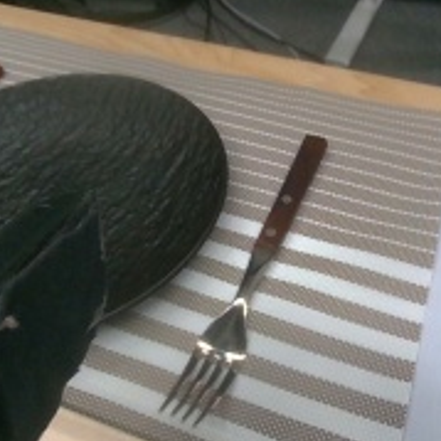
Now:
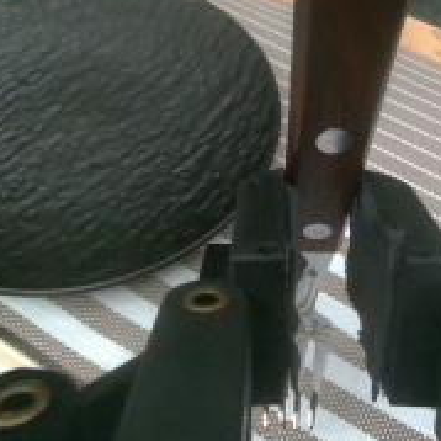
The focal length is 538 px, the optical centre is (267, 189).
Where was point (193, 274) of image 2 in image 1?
[172, 306]
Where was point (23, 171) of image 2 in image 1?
hidden
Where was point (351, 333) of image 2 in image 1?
[317, 330]
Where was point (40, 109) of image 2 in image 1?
[21, 195]
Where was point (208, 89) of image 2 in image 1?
[163, 153]
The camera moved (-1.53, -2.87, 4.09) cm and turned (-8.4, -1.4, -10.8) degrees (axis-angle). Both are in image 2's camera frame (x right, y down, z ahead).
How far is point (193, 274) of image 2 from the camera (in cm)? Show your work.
Same point in image 1: (172, 306)
Lens distortion: small
Without the rotation = (172, 306) rotated by (8.4, 1.4, 10.8) degrees = (175, 207)
Parallax in y = 207 − 274 = -67 px
Pixels from centre = 207 − 189 = 18 px
Depth = (focal length × move down − pixels from centre × move ahead) ÷ parallax = (538 × (-2.87) − 18 × 4.09) ÷ (-67) = (-1544.06 − 73.62) ÷ (-67) = -1617.68 ÷ (-67) = 24.1 cm
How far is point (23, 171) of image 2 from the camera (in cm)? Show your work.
Same point in image 1: hidden, so can't triangulate
Depth ≈ 25.9 cm
